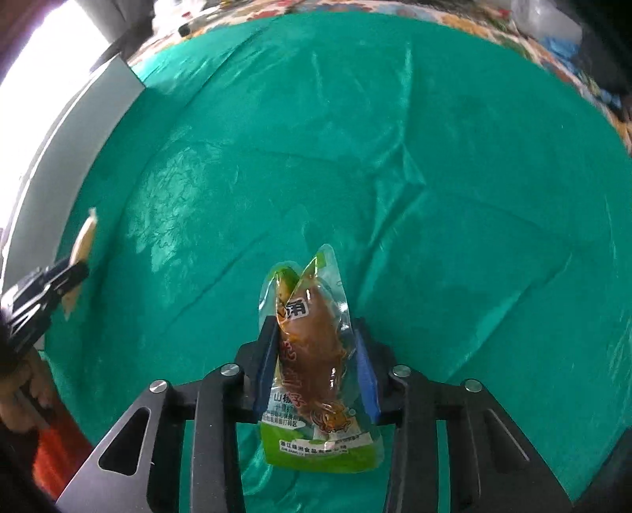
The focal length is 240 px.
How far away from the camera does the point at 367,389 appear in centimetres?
7.7

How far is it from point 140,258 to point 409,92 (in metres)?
0.293

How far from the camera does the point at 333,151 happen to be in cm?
17.1

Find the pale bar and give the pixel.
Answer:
[83,241]

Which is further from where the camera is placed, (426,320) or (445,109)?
(445,109)

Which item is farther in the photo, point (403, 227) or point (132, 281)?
point (132, 281)

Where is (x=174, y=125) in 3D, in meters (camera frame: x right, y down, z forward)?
(-0.164, -0.161, 0.221)

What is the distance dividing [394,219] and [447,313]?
0.069m

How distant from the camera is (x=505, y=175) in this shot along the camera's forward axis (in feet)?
0.469

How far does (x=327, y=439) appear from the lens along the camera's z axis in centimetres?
9.5

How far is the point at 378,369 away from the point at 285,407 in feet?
0.179

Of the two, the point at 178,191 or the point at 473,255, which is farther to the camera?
the point at 178,191

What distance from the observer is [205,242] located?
0.170 m

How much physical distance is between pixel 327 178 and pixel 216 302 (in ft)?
0.381

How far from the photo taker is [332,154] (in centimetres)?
17.1

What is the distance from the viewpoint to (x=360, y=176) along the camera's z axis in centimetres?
16.2

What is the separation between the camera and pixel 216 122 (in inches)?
8.07

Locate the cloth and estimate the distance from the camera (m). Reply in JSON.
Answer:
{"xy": [435, 197], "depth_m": 0.149}

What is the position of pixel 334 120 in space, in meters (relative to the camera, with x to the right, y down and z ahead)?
(0.018, -0.118, 0.180)
